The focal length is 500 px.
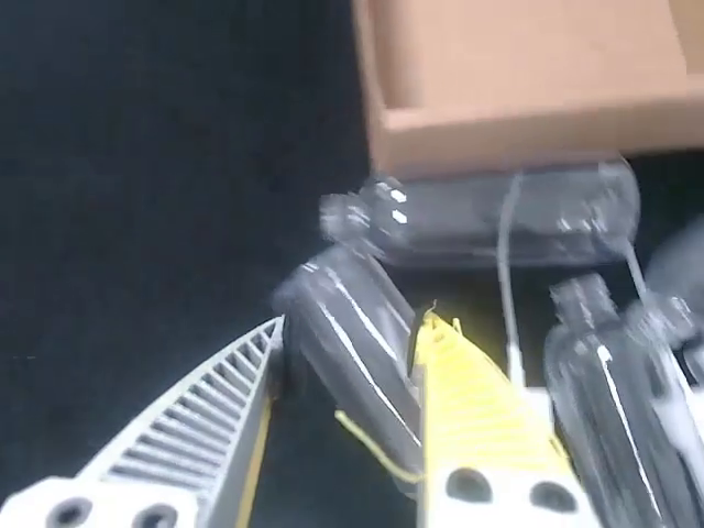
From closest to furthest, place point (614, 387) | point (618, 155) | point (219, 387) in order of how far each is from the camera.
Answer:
point (219, 387) < point (614, 387) < point (618, 155)

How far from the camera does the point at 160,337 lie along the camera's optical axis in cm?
21.2

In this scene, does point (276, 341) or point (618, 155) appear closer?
point (276, 341)

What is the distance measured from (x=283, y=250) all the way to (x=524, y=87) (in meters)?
0.133

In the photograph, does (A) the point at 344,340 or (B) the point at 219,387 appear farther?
(A) the point at 344,340

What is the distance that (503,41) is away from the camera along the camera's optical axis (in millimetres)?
237

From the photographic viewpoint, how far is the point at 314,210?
22.2cm

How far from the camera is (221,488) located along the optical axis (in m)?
0.080

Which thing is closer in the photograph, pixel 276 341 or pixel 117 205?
pixel 276 341

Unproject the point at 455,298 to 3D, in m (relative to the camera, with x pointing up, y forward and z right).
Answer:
(-0.017, 0.209, 0.048)

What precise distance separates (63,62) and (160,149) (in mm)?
72

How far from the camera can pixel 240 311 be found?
0.213 metres

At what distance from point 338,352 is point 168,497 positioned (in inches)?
4.14

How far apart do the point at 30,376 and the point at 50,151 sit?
4.07 inches

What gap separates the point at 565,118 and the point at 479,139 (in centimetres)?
3.0

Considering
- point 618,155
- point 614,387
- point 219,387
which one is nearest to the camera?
point 219,387

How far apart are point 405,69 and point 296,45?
0.054m

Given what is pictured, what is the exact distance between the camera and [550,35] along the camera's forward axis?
9.32 inches

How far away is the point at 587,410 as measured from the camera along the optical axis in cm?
17.4

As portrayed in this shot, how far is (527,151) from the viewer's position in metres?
0.199

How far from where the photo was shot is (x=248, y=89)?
0.784 feet

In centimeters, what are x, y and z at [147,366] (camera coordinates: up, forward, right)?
(-4.6, 20.9, -8.0)

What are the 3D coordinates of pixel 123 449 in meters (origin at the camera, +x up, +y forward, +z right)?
(-0.032, 0.084, -0.036)
